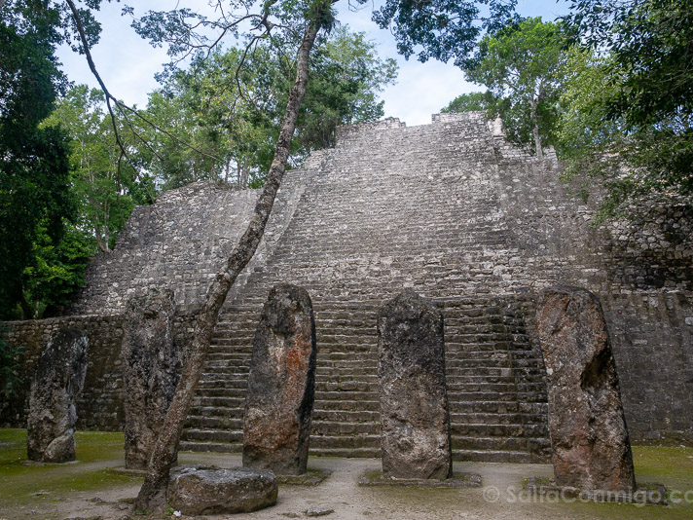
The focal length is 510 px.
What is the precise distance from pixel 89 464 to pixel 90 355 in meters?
4.45

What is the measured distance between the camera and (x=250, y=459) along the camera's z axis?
5255mm

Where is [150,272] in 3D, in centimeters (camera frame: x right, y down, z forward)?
(-551, 34, 1433)

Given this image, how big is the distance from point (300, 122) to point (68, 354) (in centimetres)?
1804

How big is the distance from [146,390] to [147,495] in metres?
1.83

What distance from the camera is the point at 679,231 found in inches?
414

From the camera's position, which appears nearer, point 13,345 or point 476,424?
point 476,424

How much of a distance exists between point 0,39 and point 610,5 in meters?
8.18

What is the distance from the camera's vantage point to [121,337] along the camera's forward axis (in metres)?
9.93

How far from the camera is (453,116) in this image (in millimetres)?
19030

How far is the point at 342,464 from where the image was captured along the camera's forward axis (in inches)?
233

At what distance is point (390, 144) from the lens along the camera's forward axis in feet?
58.2

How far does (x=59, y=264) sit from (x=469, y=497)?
45.1ft

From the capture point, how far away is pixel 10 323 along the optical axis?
439 inches

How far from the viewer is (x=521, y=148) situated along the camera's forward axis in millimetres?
16229

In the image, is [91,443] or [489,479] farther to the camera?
[91,443]

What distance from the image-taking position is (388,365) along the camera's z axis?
5.17m

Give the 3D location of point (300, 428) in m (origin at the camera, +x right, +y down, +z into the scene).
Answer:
(-0.47, 1.72, 5.21)

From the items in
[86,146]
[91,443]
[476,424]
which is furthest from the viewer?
[86,146]

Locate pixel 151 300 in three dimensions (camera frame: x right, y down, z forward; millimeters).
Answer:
(-2290, 473, 5987)

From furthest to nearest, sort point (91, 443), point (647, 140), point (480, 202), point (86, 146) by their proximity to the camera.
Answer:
point (86, 146)
point (480, 202)
point (647, 140)
point (91, 443)

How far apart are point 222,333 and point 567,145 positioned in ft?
32.3

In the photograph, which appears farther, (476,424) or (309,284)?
(309,284)
